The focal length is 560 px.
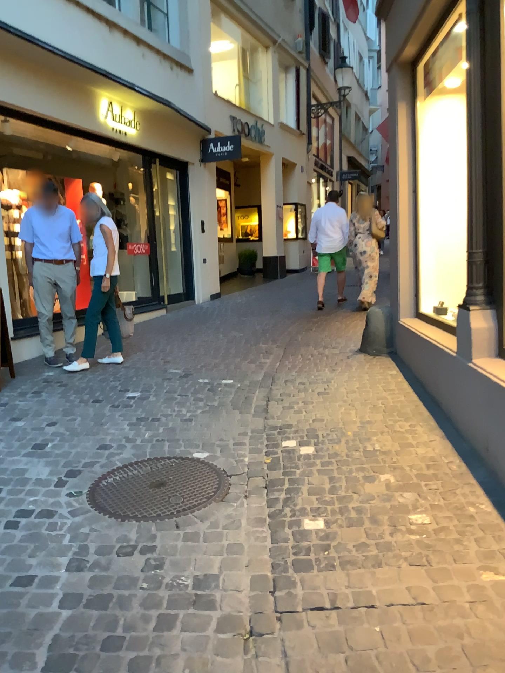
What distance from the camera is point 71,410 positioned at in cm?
406

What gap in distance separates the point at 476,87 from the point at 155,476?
110 inches

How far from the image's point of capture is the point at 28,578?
2.17 m

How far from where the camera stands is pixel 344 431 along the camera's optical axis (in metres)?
3.58

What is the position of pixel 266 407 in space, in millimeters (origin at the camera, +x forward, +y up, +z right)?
(4121, -578, 105)

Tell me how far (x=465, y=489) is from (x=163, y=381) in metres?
2.73

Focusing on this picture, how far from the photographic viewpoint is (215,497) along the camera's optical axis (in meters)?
2.82

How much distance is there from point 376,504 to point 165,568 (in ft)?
3.37

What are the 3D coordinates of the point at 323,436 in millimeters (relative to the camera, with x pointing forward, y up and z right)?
(3521, -676, 454)

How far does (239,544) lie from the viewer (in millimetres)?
2393

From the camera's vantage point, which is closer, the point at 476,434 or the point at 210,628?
the point at 210,628

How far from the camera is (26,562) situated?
228 cm

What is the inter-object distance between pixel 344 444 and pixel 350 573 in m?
1.26

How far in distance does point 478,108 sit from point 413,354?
6.62 feet

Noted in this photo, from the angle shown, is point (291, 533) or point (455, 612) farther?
point (291, 533)

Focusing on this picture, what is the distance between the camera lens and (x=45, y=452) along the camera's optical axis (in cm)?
336

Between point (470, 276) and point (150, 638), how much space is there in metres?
2.48

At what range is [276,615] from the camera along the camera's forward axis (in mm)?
1946

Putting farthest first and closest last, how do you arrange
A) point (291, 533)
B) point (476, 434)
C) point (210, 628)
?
point (476, 434), point (291, 533), point (210, 628)

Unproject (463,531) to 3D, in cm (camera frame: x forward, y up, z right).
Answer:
(237, -86, 90)

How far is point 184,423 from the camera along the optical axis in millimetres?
3844

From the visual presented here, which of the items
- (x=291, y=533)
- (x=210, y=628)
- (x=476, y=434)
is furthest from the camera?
(x=476, y=434)
